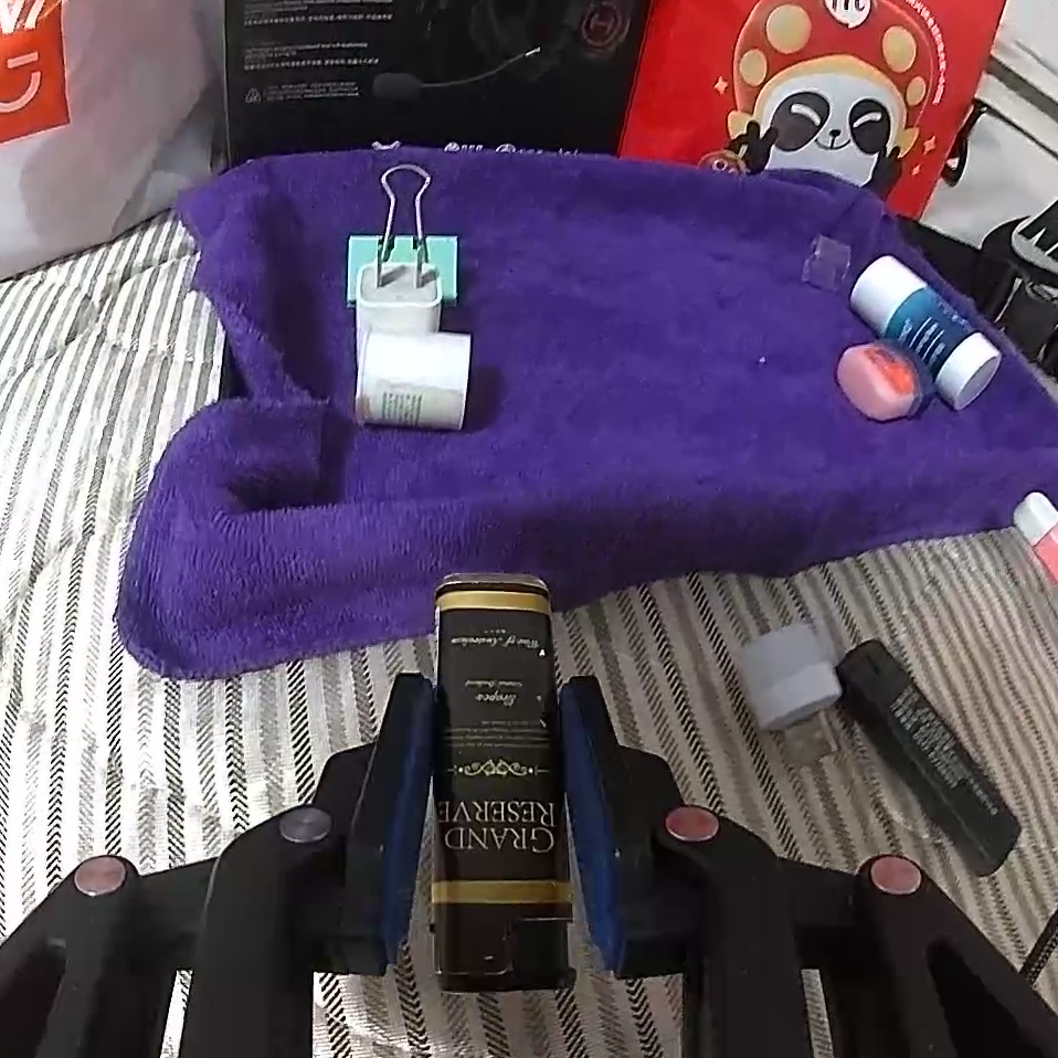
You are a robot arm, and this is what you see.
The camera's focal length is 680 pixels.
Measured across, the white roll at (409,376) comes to 3 cm.
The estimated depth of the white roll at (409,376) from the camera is 18 cm.
